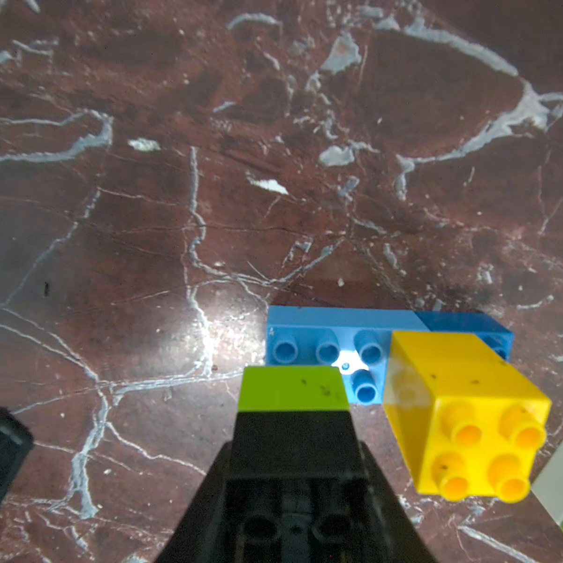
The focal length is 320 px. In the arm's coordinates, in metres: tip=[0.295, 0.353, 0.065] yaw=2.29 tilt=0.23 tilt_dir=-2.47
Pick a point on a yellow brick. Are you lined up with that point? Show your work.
Yellow brick: at (467, 411)
Going straight down, the gripper lands at: (295, 457)
Error right in the picture ≈ 0.046 m
Error up in the picture ≈ 0.019 m
Picture right, in the arm's axes = (cos(yaw), sin(yaw)) = (cos(2.29), sin(2.29)) = (-0.659, 0.752)
Picture up, in the arm's axes = (-sin(yaw), cos(yaw)) = (-0.752, -0.659)
Move = error right × picture right + error up × picture up = 0.046 × (-0.659, 0.752) + 0.019 × (-0.752, -0.659) = (-0.045, 0.022) m
New position = tip + move = (0.295, 0.353) + (-0.045, 0.022) = (0.250, 0.375) m
Length of the move = √((-0.045)² + 0.022²) = 0.050 m
Lined up (within 0.02 m)? 0.050 ≥ 0.02, so no
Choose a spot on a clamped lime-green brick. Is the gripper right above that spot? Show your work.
Clamped lime-green brick: at (276, 388)
Going straight down, the gripper lands at: (295, 457)
Error right in the picture ≈ -0.005 m
Error up in the picture ≈ 0.018 m
Picture right, in the arm's axes = (cos(yaw), sin(yaw)) = (cos(2.29), sin(2.29)) = (-0.659, 0.752)
Picture up, in the arm's axes = (-sin(yaw), cos(yaw)) = (-0.752, -0.659)
Move = error right × picture right + error up × picture up = -0.005 × (-0.659, 0.752) + 0.018 × (-0.752, -0.659) = (-0.010, -0.016) m
New position = tip + move = (0.295, 0.353) + (-0.010, -0.016) = (0.285, 0.337) m
Length of the move = √((-0.010)² + (-0.016)²) = 0.019 m
Lined up (within 0.02 m)? 0.019 < 0.02, so yes
